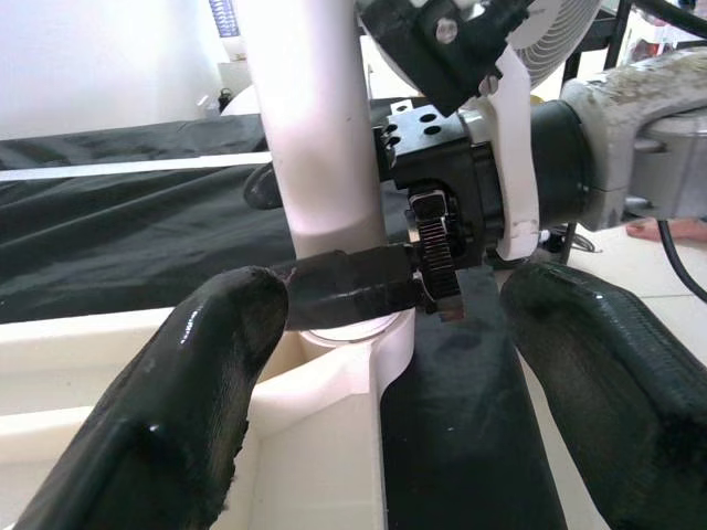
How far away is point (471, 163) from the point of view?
0.480 feet

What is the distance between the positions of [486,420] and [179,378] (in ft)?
0.67

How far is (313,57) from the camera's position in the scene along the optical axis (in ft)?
0.45

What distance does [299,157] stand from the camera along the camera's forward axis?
15.6 centimetres

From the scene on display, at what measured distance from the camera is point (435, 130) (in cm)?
15.8

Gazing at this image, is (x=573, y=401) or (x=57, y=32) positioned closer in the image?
(x=573, y=401)

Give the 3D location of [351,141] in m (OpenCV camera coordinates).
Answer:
(-0.001, -0.043, 0.153)

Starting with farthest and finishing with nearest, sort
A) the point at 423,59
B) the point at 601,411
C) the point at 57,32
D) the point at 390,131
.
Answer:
the point at 57,32
the point at 390,131
the point at 423,59
the point at 601,411

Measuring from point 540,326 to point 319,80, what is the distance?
102 millimetres

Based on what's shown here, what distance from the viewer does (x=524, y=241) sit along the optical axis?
6.15 inches

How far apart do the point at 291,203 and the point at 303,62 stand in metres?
0.05

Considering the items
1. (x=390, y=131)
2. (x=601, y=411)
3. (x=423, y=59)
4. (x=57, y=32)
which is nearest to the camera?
(x=601, y=411)

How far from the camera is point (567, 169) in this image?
0.15 metres

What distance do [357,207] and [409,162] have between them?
2.5 cm

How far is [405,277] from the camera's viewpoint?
0.15 metres

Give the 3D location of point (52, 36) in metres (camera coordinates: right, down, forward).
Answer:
(-0.560, -0.425, 0.822)

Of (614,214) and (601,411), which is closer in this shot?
(601,411)

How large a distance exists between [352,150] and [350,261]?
38 mm

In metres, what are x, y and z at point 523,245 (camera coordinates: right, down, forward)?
(0.059, -0.007, 0.157)

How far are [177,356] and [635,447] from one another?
0.07 m

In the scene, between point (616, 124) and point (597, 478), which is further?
point (616, 124)

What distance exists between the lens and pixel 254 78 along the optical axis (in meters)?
0.15

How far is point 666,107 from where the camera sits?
0.433 ft
